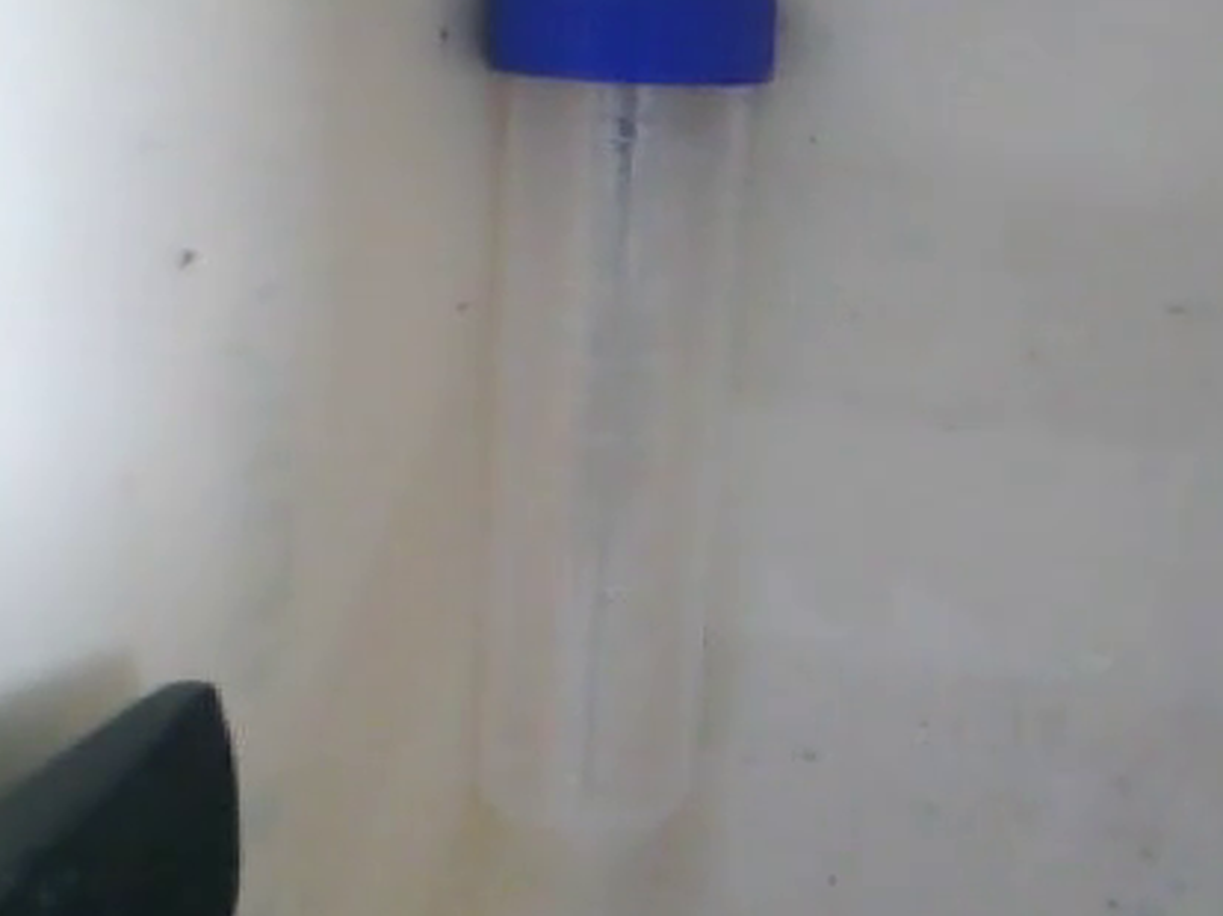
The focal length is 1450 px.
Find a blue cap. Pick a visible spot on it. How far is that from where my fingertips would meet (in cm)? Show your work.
Where the fingertips would meet: pixel (756, 785), depth ≈ 12.0 cm
Blue cap: pixel (574, 19), depth ≈ 16.9 cm
Forward = object depth - fingertip depth = 16.9 - 12.0 = 4.9 cm
Right of the fingertips ≈ -2.1 cm
Down from the fingertips ≈ -7.6 cm
Straight-line distance = √(forward² + right² + down²) = √(4.9² + (-2.1)² + (-7.6)²) = 9.3 cm
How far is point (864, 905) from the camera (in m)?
0.203
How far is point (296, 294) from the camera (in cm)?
15.2
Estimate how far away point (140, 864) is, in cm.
10.1
